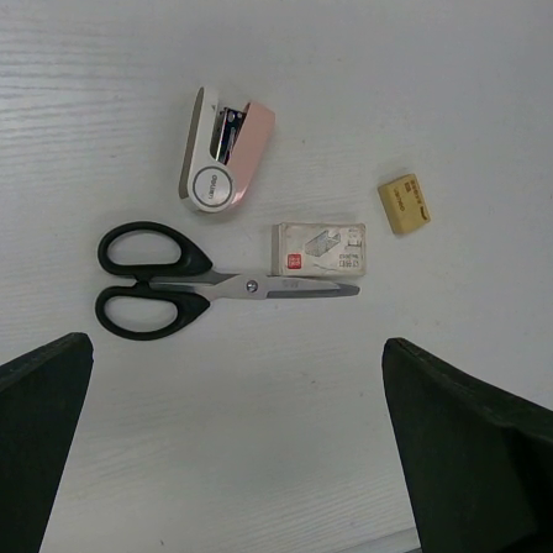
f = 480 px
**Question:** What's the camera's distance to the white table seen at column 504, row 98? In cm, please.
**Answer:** Looks like 32.1 cm.

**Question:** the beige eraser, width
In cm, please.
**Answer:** Just about 2.5 cm.

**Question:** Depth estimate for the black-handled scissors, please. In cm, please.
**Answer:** 26.9 cm, roughly.

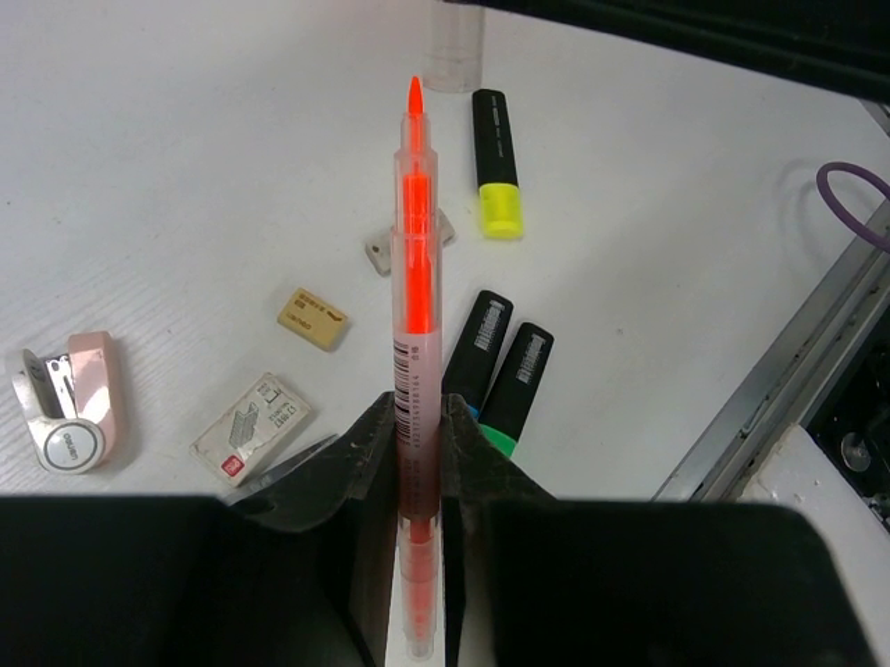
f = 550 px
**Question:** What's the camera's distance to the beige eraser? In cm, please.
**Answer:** Looks like 29.9 cm.

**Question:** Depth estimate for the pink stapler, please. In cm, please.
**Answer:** 24.7 cm, roughly.

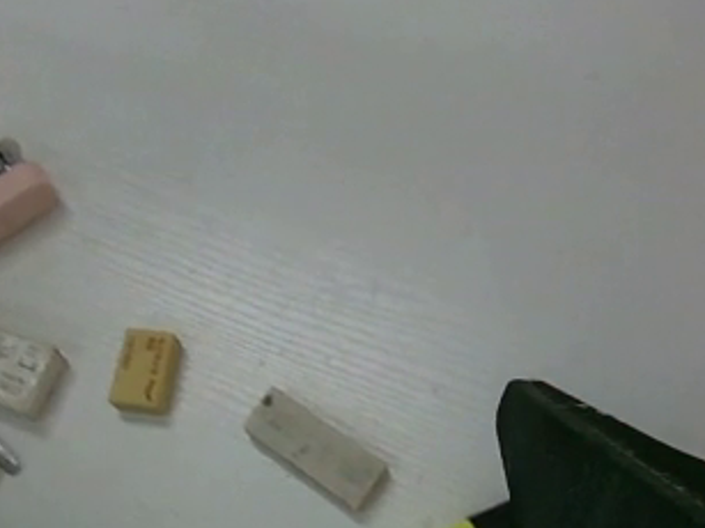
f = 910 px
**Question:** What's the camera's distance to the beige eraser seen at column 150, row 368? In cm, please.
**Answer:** Looks like 36.6 cm.

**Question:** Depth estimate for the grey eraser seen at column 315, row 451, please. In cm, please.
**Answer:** 33.8 cm, roughly.

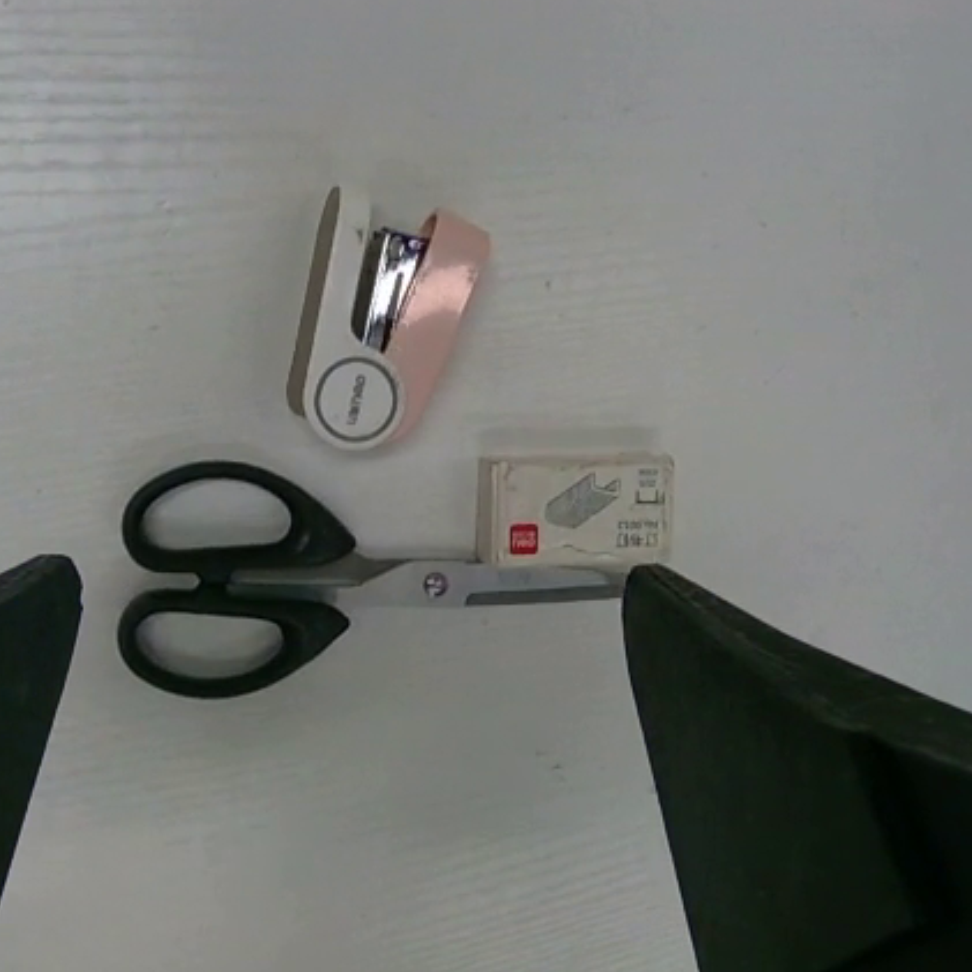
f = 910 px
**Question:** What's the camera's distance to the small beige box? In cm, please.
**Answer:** Looks like 25.0 cm.

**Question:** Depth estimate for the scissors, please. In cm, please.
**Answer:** 25.6 cm, roughly.

